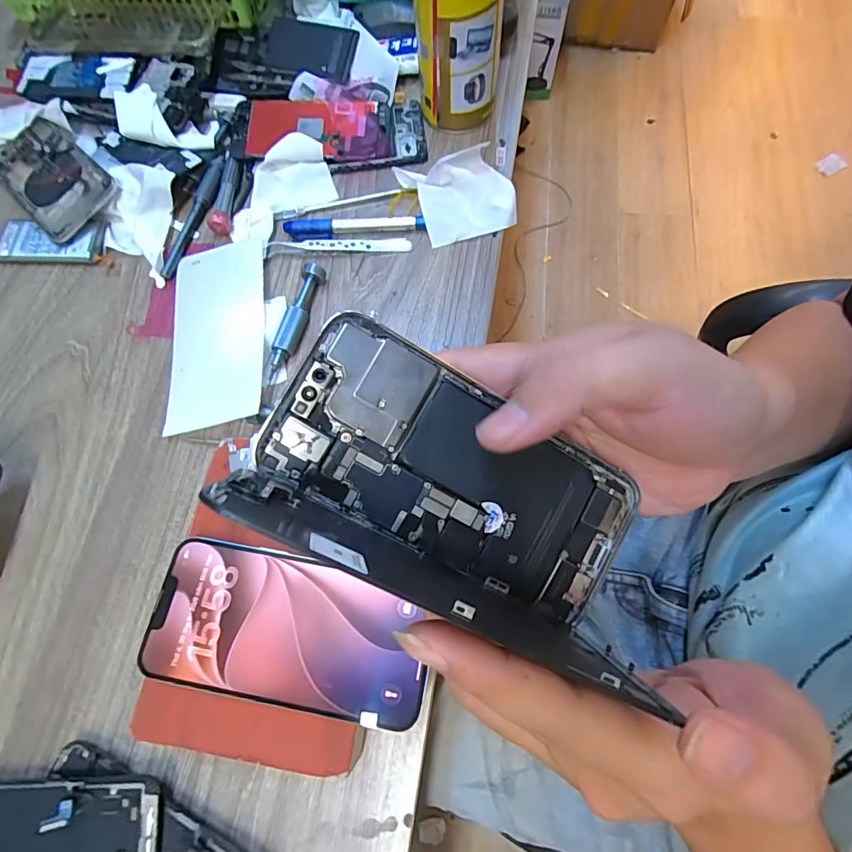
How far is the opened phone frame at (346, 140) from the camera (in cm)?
40.4
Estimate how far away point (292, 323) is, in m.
0.34
